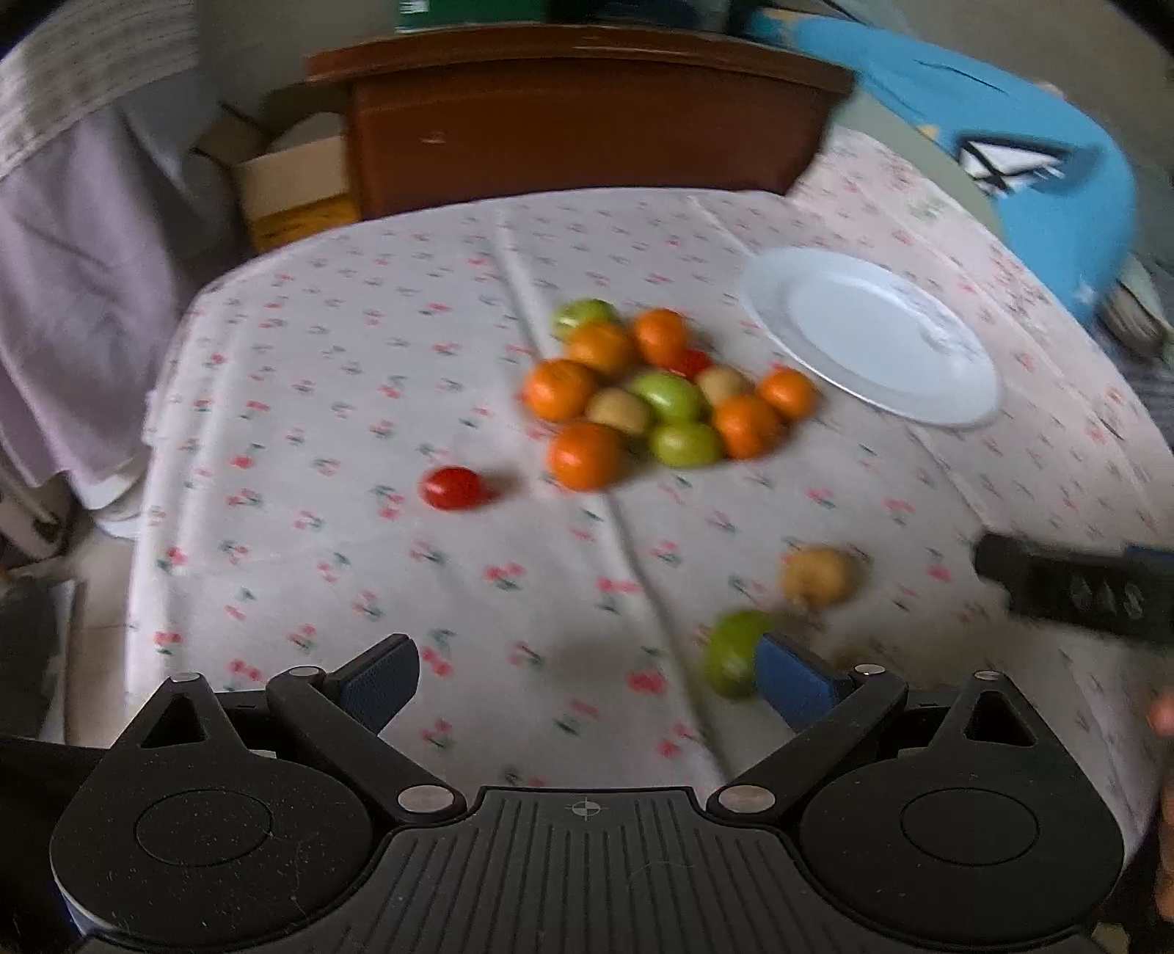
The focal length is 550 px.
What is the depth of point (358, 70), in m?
0.285
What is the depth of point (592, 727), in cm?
17.8
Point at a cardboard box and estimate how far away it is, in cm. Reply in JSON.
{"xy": [294, 184], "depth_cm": 44.2}
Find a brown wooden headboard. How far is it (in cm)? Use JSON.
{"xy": [580, 118], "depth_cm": 38.0}
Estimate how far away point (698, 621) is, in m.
0.205
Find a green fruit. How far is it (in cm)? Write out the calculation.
Pixel: (734, 654)
Edge pixels: (720, 695), (745, 611)
Size in pixels = sqrt((745 - 720)^2 + (695 - 611)^2) = 88 px
Actual size: about 3.1 cm
Distance = focal length * actual size / size in pixels = 550 * 3.1 / 88 = 19.4 cm
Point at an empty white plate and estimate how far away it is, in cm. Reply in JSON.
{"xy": [947, 382], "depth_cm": 30.9}
